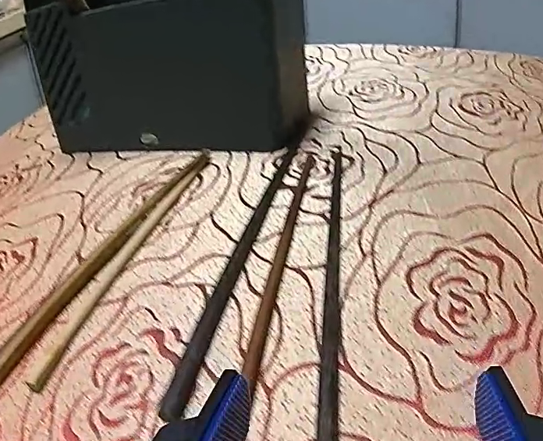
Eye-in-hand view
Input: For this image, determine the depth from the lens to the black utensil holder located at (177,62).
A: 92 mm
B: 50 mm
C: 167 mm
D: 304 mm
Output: D
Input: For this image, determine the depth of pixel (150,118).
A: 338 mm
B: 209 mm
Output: A
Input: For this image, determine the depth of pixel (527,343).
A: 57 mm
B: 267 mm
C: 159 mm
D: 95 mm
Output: C
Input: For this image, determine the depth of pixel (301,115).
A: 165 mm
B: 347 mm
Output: B
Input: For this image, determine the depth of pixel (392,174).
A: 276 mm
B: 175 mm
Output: A
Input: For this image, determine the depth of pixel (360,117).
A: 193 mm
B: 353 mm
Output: B
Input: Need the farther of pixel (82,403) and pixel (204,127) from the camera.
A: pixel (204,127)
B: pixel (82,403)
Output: A
